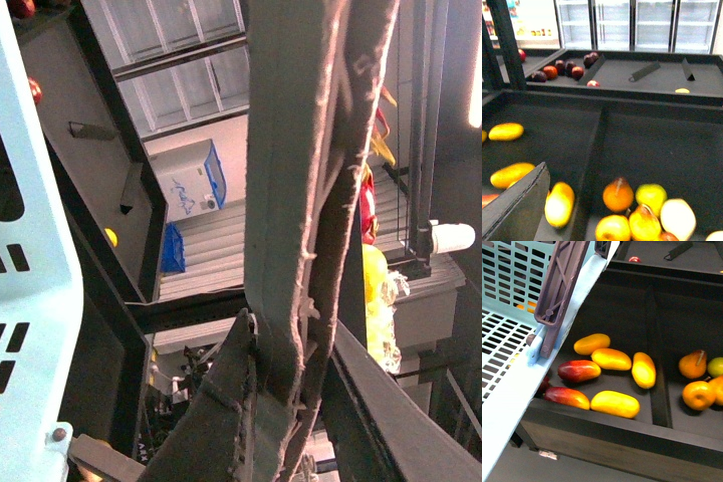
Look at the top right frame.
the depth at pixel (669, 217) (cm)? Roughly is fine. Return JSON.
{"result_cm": 47}
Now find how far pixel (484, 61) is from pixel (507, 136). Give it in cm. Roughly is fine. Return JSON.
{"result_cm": 44}
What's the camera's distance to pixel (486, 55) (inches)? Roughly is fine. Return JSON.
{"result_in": 41}
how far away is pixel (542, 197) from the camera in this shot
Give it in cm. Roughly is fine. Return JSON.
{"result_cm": 9}
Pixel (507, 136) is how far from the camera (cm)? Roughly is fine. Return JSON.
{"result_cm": 83}
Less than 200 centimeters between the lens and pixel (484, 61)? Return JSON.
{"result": true}
